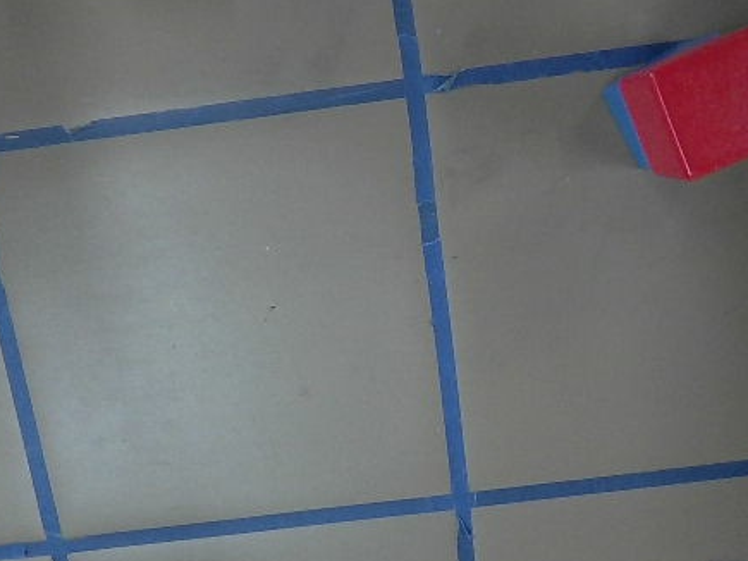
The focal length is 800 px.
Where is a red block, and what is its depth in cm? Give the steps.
Pixel: (702, 109)
Edge pixels: (679, 52), (728, 166)
Span in pixels = sqrt((728 - 679)^2 + (166 - 52)^2) = 124 px
Real span ≈ 5.2 cm
Depth = focal length * real span / span in pixels = 800 * 5.2 / 124 = 33.5 cm
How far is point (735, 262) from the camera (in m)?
0.445
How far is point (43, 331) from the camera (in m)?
0.457
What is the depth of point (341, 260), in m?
0.447
